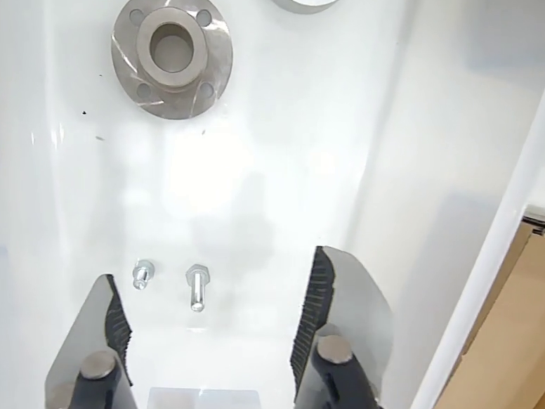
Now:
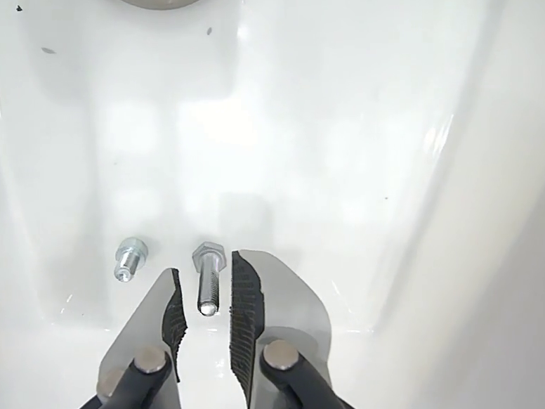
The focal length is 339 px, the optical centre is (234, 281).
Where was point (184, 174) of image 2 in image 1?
[183, 218]
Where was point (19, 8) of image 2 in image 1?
[84, 112]
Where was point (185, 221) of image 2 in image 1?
[181, 250]
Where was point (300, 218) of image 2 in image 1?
[262, 250]
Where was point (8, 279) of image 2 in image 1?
[50, 288]
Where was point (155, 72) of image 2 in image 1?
[168, 154]
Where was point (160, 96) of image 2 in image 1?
[170, 169]
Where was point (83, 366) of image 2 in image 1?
hidden
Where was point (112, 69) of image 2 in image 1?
[140, 151]
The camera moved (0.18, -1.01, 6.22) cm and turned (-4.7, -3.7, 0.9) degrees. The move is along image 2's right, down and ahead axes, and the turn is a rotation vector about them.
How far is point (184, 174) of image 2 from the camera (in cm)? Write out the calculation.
Match in image 1: (183, 218)
Lens distortion: small
With the camera's turn undone = (183, 218) rotated by (4.7, 3.7, -0.9) degrees = (203, 190)
Disparity in x = 203 - 184 = 19 px
Pixels from centre = 203 - 234 = -31 px
Depth = (focal length * move right - pixels from centre * move ahead) / disparity = (339 * 0.18 - (-31) * 6.22) / 19 = (61.02 - (-192.82)) / 19 = 253.84 / 19 = 13.4 cm
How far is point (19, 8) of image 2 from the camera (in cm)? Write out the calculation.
Match in image 1: (84, 112)
Lens distortion: too large to triangulate
Depth ≈ 10.1 cm
